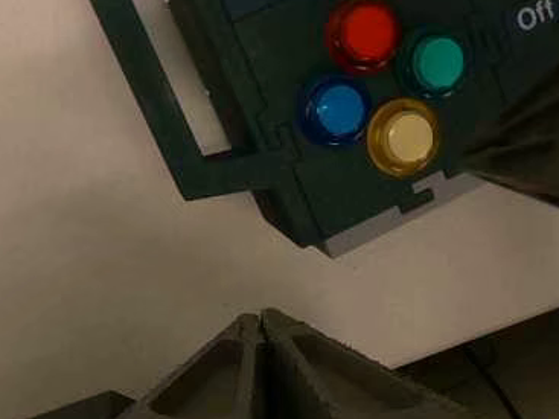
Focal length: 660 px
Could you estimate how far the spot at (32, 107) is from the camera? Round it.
33 cm
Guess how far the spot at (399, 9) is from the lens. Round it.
28 cm
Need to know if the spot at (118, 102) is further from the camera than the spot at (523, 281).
No
